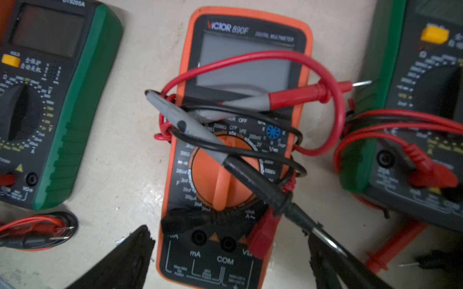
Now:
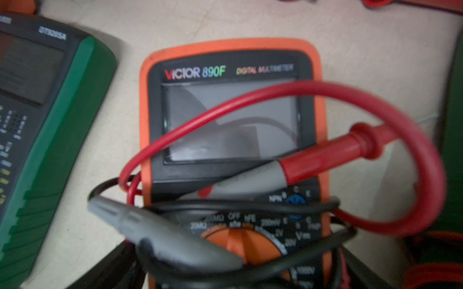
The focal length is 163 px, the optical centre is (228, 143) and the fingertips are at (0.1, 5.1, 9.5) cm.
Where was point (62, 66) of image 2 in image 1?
[84, 27]
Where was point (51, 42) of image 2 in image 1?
[73, 9]
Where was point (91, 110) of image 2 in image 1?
[106, 65]
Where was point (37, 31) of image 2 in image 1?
[61, 1]
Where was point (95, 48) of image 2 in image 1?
[107, 14]
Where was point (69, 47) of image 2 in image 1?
[88, 12]
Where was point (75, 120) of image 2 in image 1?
[96, 71]
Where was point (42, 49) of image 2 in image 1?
[66, 15]
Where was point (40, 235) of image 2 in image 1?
[77, 162]
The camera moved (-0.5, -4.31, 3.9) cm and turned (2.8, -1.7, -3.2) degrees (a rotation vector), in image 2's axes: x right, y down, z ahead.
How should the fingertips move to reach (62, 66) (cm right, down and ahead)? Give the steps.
Same point in image 1: (84, 27)
Lens distortion: small
With the camera's turn undone = (84, 27) rotated by (-2.8, 1.7, 3.2) degrees = (103, 34)
Shift in x = 103 - 62 = 41 px
Pixels from centre = 103 - 228 = -125 px
Depth = (focal length · move right - pixels from centre · move ahead) / shift = (163 · (-0.5) - (-125) · 3.9) / 41 = (-81.5 - (-487.5)) / 41 = 406 / 41 = 9.9 cm
Right of the camera ≈ -10.1 cm
Down from the camera ≈ -4.4 cm
From the fingertips = (right, down, depth) - fingertips = (-10.1, -4.4, 9.9) - (0.1, 5.1, 9.5) = (-10.2, -9.5, 0.4) cm
If I closed now, would that point be between the fingertips? no
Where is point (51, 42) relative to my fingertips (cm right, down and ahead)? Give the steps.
Same point in image 1: (73, 9)
Lens distortion: small
With the camera's turn undone = (73, 9) rotated by (-2.8, 1.7, 3.2) degrees = (94, 17)
Shift in x = 94 - 51 = 43 px
Pixels from centre = 94 - 228 = -134 px
Depth = (focal length · move right - pixels from centre · move ahead) / shift = (163 · (-0.5) - (-134) · 3.9) / 43 = (-81.5 - (-522.6)) / 43 = 441.1 / 43 = 10.3 cm
Right of the camera ≈ -11.2 cm
Down from the camera ≈ -5.9 cm
From the fingertips = (right, down, depth) - fingertips = (-11.2, -5.9, 10.3) - (0.1, 5.1, 9.5) = (-11.3, -11.0, 0.8) cm
If I closed now, would that point be between the fingertips? no
